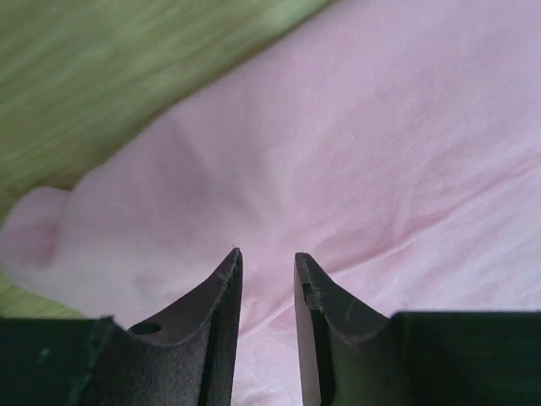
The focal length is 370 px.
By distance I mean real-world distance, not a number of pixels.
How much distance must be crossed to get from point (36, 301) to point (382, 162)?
0.621 ft

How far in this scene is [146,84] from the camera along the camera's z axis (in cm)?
14.9

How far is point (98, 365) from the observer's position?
0.109 feet

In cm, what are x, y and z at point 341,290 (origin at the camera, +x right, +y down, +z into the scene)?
(2.0, 2.4, 10.2)

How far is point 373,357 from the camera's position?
0.145 ft

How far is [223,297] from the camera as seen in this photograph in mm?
96

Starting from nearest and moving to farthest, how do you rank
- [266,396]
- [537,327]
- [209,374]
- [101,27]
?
[537,327] < [209,374] < [101,27] < [266,396]

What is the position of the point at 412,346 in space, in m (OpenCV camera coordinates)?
(0.014, 0.014, 0.036)

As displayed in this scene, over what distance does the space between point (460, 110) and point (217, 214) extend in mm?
119

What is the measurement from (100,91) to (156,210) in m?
0.055

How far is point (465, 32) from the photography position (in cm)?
14.6

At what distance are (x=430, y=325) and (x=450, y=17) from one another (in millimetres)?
148

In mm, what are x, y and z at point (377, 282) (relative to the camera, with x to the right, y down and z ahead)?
(59, 43, 201)

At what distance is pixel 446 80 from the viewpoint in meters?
0.154

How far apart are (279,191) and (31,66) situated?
110 mm

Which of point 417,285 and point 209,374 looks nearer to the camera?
point 209,374

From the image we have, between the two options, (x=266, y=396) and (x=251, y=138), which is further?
(x=266, y=396)

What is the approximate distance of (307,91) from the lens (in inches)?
6.02

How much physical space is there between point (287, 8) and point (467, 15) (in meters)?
0.070

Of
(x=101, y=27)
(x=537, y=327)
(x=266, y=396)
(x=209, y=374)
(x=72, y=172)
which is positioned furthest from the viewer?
(x=266, y=396)

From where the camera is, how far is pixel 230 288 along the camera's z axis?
10.8 cm

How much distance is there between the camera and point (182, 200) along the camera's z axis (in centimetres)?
17.2

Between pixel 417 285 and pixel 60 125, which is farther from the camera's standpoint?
pixel 417 285
